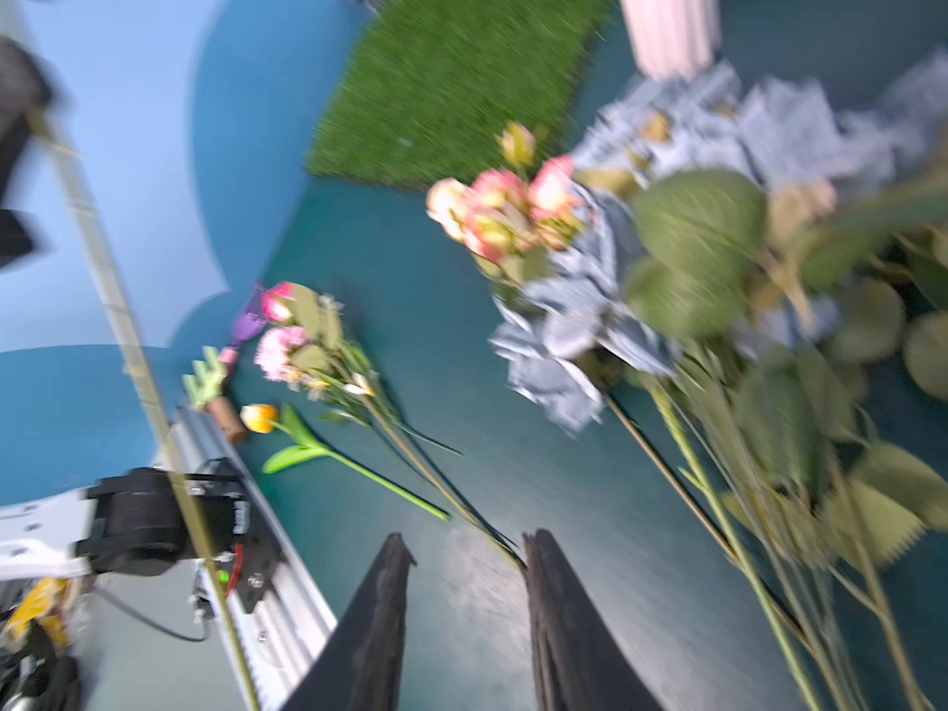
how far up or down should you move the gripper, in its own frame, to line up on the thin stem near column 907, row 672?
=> down by 12.0 cm
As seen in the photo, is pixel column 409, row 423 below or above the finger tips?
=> above
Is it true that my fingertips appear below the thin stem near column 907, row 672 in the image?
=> no
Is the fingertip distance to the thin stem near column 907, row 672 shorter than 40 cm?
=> yes
